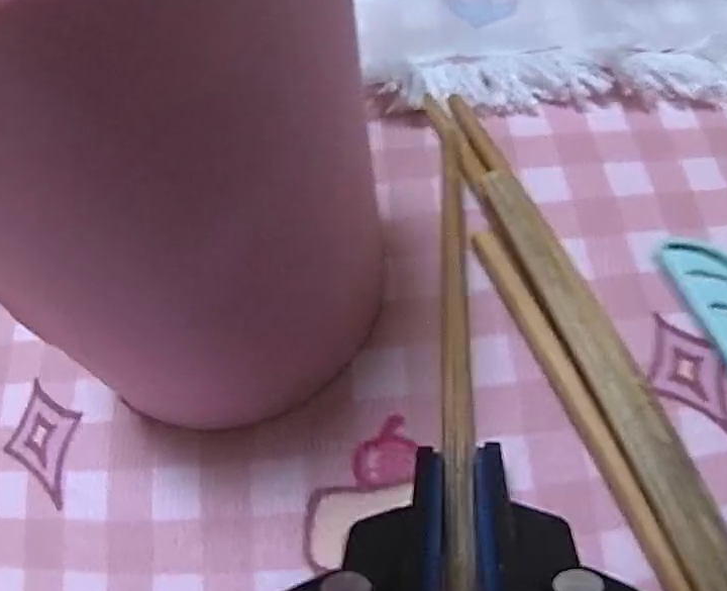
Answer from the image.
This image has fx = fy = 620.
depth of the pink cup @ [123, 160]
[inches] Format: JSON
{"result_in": 2.6}
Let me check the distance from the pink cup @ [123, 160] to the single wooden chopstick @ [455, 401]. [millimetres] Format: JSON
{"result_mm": 90}
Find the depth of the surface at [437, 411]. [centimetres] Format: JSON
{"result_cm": 13.4}
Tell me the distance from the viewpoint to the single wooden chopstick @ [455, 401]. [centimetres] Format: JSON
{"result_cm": 13.2}
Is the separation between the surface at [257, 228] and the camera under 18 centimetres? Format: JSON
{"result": true}
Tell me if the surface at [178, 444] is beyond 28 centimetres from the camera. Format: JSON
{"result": false}
